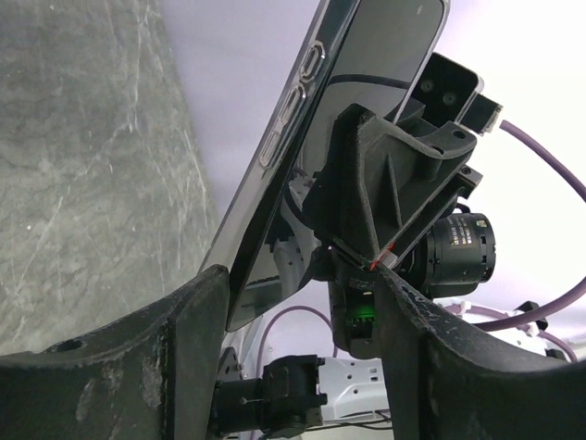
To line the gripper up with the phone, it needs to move 21mm to the right.
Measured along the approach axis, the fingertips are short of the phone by 39mm.
